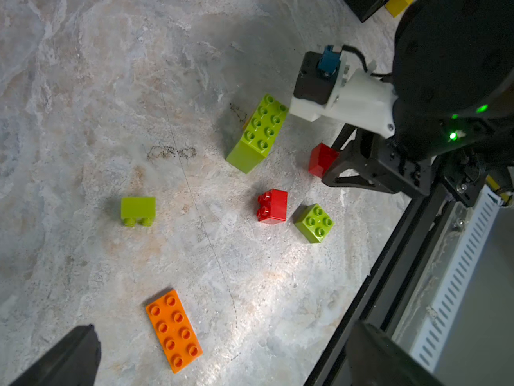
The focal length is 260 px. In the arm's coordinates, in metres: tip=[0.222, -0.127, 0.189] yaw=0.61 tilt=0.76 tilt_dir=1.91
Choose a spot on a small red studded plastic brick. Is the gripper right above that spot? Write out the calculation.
Small red studded plastic brick: at (272, 202)
Going straight down, the gripper lands at: (176, 287)
Offset right in the picture ≈ 0.099 m
Offset up in the picture ≈ 0.084 m
Picture right, in the arm's axes = (cos(yaw), sin(yaw)) = (cos(0.61), sin(0.61)) = (0.820, 0.573)
Picture up, in the arm's axes = (-sin(yaw), cos(yaw)) = (-0.573, 0.820)
Move = offset right · picture right + offset up · picture up = 0.099 · (0.820, 0.573) + 0.084 · (-0.573, 0.820) = (0.033, 0.126) m
Target = tip + move = (0.222, -0.127) + (0.033, 0.126) = (0.255, -0.001) m
Distance to move = √(0.033² + 0.126²) = 0.130 m
Lined up (within 0.02 m)? 0.130 ≥ 0.02, so no
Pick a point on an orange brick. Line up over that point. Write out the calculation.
Orange brick: at (165, 311)
Going straight down, the gripper lands at: (176, 287)
Offset right in the picture ≈ -0.010 m
Offset up in the picture ≈ -0.020 m
Picture right, in the arm's axes = (cos(yaw), sin(yaw)) = (cos(0.61), sin(0.61)) = (0.820, 0.573)
Picture up, in the arm's axes = (-sin(yaw), cos(yaw)) = (-0.573, 0.820)
Move = offset right · picture right + offset up · picture up = -0.010 · (0.820, 0.573) + (-0.020) · (-0.573, 0.820) = (0.003, -0.022) m
Target = tip + move = (0.222, -0.127) + (0.003, -0.022) = (0.225, -0.149) m
Distance to move = √(0.003² + (-0.022)²) = 0.022 m
Lined up to begin with (within 0.02 m)? 0.022 ≥ 0.02, so no
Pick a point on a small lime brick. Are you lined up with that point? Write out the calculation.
Small lime brick: at (314, 223)
Going straight down, the gripper lands at: (176, 287)
Offset right in the picture ≈ 0.156 m
Offset up in the picture ≈ 0.064 m
Picture right, in the arm's axes = (cos(yaw), sin(yaw)) = (cos(0.61), sin(0.61)) = (0.820, 0.573)
Picture up, in the arm's axes = (-sin(yaw), cos(yaw)) = (-0.573, 0.820)
Move = offset right · picture right + offset up · picture up = 0.156 · (0.820, 0.573) + 0.064 · (-0.573, 0.820) = (0.091, 0.142) m
Target = tip + move = (0.222, -0.127) + (0.091, 0.142) = (0.313, 0.015) m
Distance to move = √(0.091² + 0.142²) = 0.169 m
Lined up (within 0.02 m)? 0.169 ≥ 0.02, so no
